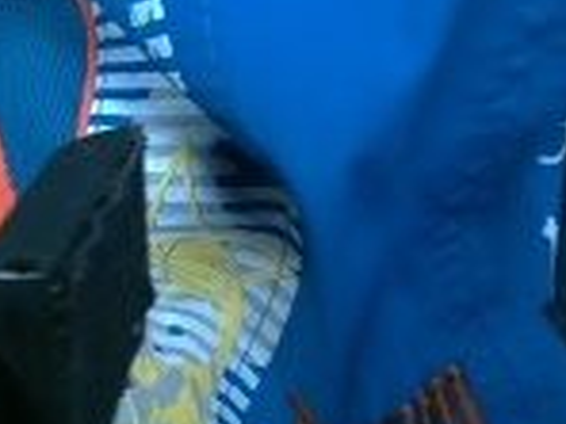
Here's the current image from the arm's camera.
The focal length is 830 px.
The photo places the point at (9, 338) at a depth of 3 inches.
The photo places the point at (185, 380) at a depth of 5 inches.
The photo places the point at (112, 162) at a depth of 3 inches.
